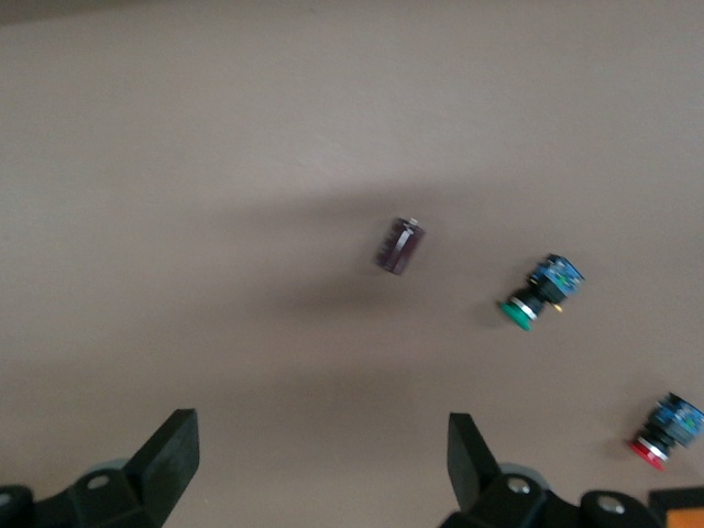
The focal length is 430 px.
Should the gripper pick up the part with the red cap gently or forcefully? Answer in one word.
Gently
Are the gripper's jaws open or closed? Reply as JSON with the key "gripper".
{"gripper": "open"}
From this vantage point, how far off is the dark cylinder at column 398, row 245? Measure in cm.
41.5
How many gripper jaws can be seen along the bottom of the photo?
Two jaws
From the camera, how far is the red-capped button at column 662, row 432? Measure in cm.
46.3
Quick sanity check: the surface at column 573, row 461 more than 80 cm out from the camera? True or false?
False
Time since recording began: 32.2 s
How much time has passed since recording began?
32.2 seconds
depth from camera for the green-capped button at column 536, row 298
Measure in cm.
42.7
